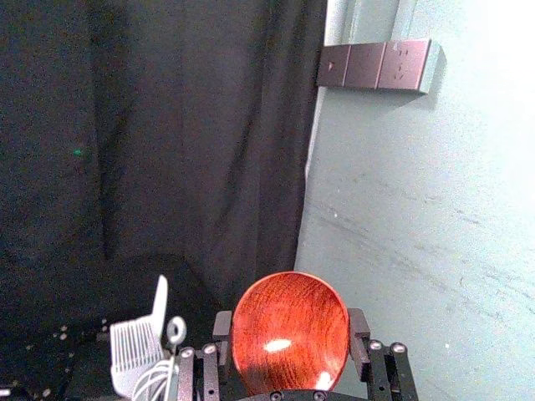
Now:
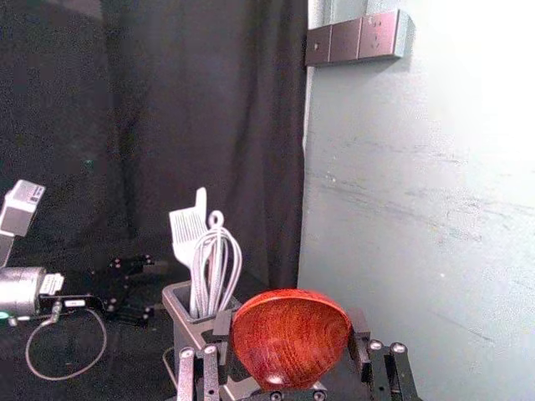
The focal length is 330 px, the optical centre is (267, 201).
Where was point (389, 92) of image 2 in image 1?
[408, 130]
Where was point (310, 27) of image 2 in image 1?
[326, 44]
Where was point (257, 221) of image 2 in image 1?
[248, 248]
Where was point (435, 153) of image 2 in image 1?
[454, 209]
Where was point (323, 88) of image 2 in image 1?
[333, 113]
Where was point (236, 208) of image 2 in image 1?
[227, 230]
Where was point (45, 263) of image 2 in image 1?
[3, 286]
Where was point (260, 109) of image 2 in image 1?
[262, 128]
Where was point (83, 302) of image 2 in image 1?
[6, 393]
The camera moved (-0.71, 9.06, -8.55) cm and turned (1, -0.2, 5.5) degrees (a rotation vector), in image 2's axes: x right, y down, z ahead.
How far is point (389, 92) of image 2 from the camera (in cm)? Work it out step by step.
Match in image 1: (408, 130)
Lens distortion: small
With the camera's turn undone = (408, 130) rotated by (-1, 0.2, -5.5) degrees = (402, 123)
Disparity in y = 123 - 92 = 31 px
Pixels from centre = 123 - 201 = -78 px
Depth = (focal length · move down - pixels from centre · move ahead) / disparity = (330 · 9.06 - (-78) · (-8.55)) / 31 = (2989.8 - 666.9) / 31 = 2322.9 / 31 = 74.9 cm
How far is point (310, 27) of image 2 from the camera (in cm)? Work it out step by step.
Match in image 1: (326, 44)
Lens distortion: small
With the camera's turn undone = (326, 44) rotated by (-1, 0.2, -5.5) degrees = (312, 46)
Disparity in y = 46 - 27 = 19 px
Pixels from centre = 46 - 201 = -155 px
Depth = (focal length · move down - pixels from centre · move ahead) / disparity = (330 · 9.06 - (-155) · (-8.55)) / 19 = (2989.8 - 1325.25) / 19 = 1664.55 / 19 = 87.6 cm
